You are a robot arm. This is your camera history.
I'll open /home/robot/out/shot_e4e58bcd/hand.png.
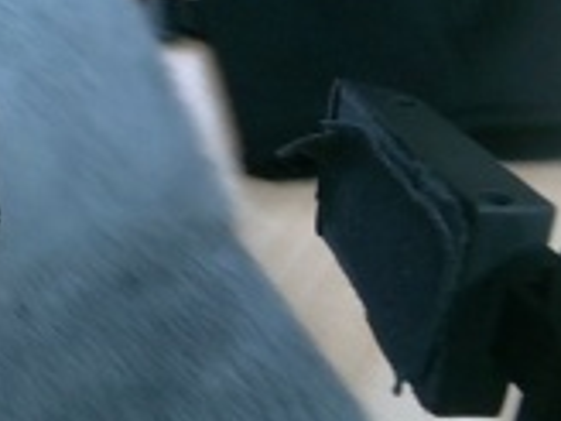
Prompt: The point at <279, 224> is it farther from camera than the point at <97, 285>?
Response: Yep.

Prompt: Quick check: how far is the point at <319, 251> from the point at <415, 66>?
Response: 4.6 cm.

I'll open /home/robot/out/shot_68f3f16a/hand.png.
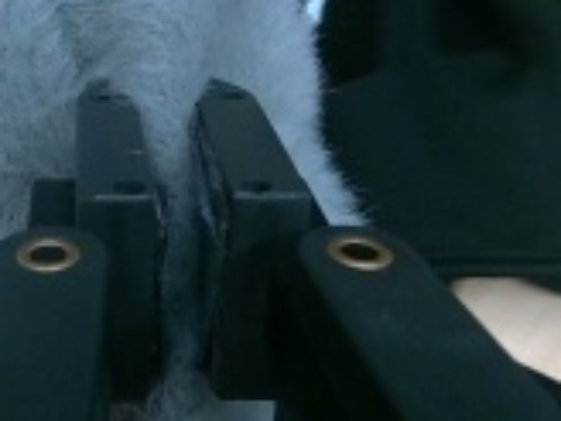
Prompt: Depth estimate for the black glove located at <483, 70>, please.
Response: 18.0 cm.

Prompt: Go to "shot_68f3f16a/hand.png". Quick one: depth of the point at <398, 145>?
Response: 16.9 cm.

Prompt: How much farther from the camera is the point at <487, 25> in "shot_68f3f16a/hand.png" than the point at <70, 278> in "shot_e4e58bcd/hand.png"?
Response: 4.0 cm.

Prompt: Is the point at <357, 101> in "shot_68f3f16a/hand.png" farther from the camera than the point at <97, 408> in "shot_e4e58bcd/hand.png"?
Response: Yep.

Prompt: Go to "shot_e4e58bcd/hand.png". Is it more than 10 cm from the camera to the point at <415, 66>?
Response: Yep.

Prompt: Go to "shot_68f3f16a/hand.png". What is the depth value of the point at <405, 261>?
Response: 7.9 cm.

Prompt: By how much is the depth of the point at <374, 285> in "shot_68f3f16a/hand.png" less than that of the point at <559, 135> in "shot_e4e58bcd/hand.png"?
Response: 10.5 cm.

